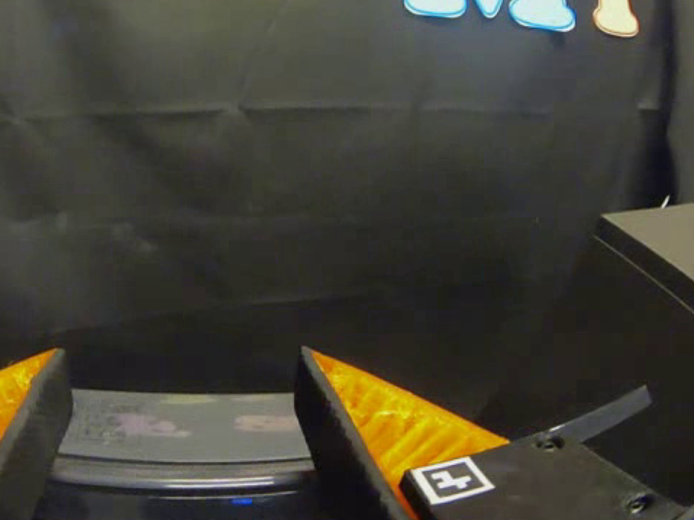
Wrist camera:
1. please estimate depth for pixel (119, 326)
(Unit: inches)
28.9 inches.
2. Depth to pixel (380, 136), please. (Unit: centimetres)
76.0 centimetres.
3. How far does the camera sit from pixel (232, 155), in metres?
0.687 metres.
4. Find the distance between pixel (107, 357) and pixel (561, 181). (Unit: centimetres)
96.6 centimetres.
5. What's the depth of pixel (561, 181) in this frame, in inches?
36.6 inches.
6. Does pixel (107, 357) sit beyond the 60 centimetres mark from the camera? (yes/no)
Yes.
